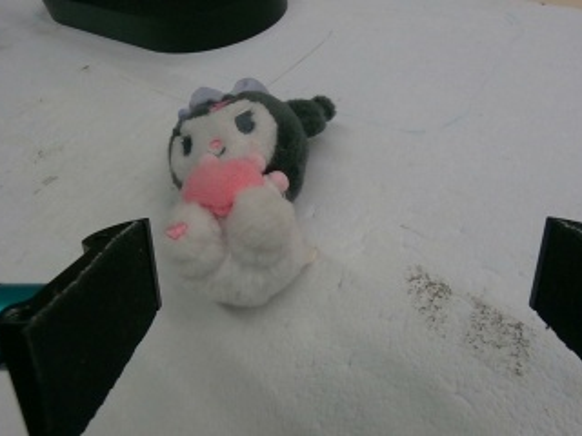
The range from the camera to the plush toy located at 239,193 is 138 mm.
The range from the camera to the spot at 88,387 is 67 mm.
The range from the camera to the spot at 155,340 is 162 mm.
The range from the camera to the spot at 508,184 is 192 mm.
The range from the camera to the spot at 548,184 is 189 mm.
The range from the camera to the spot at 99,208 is 218 mm.
